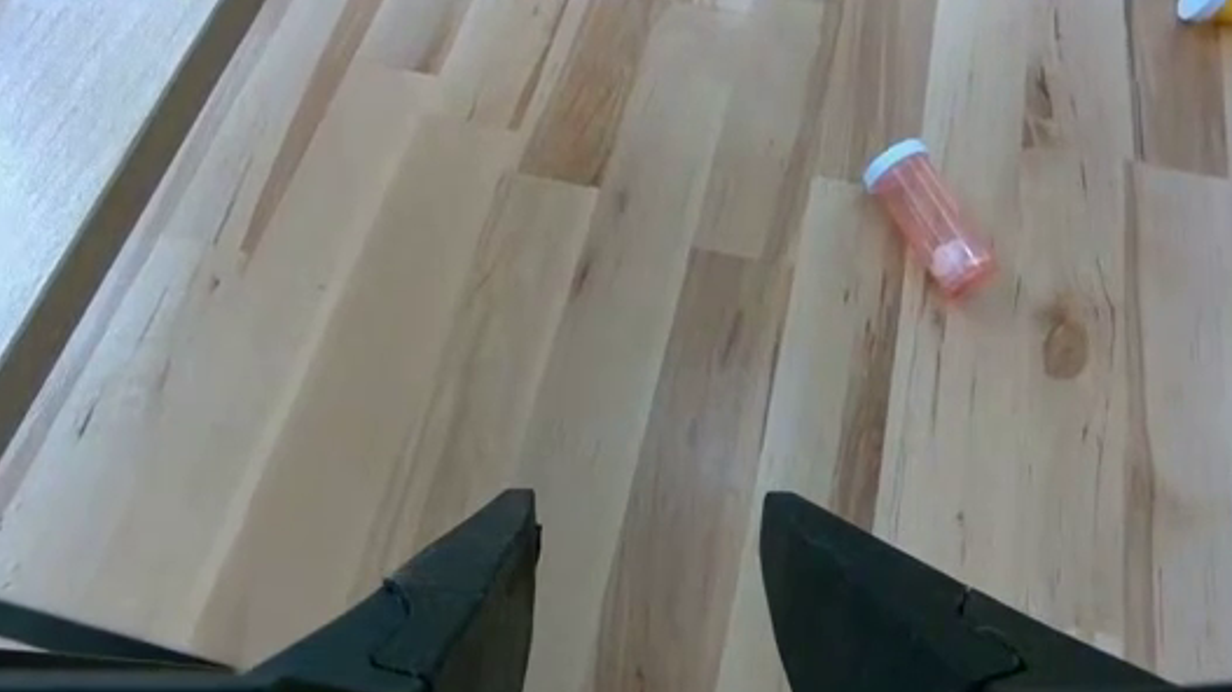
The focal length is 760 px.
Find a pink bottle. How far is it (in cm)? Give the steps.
Location: (954, 253)
Endpoints: (886, 153), (975, 287)
Apparent span = √((975 - 886)² + (287 - 153)²) = 161 px
Physical span ≈ 6.4 cm
Distance = focal length · physical span / apparent span = 760 · 6.4 / 161 = 30.2 cm
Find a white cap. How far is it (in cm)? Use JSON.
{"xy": [908, 146], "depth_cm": 30.1}
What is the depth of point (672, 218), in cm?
31.8
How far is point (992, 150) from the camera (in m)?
0.330
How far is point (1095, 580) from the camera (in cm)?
26.0
